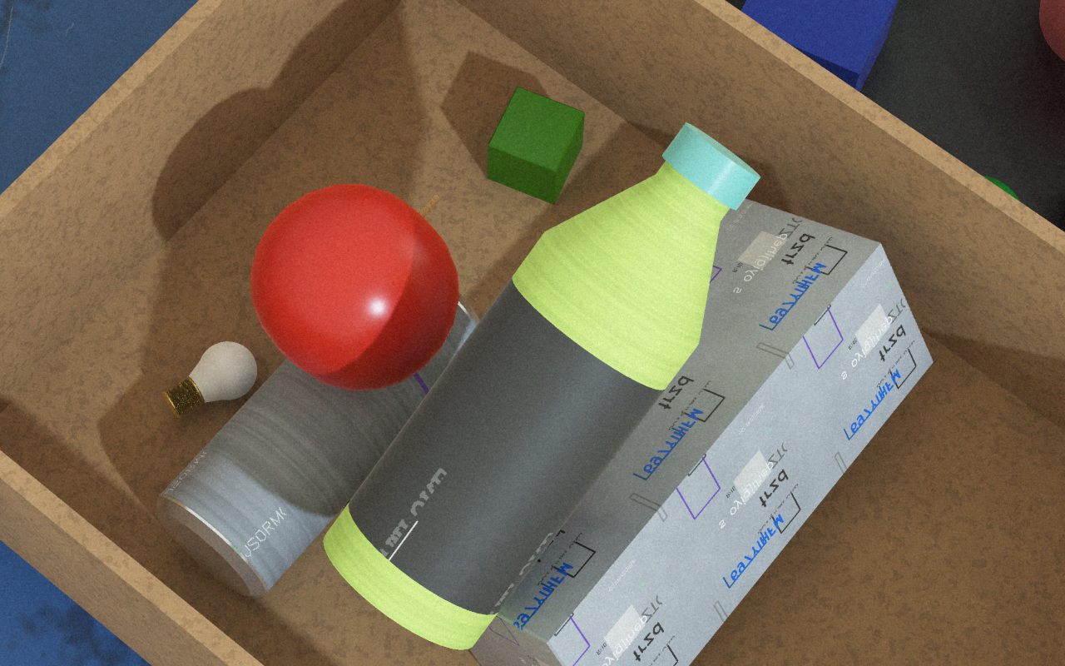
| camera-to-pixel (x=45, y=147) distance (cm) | 96.9 |
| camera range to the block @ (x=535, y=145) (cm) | 93.6 |
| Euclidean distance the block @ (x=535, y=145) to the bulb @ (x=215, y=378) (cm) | 15.6 |
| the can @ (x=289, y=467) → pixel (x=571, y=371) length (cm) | 15.1 |
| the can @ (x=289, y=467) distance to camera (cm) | 85.6 |
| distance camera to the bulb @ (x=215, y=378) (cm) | 90.4 |
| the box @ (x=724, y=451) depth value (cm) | 82.2 |
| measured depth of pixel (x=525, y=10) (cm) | 96.1 |
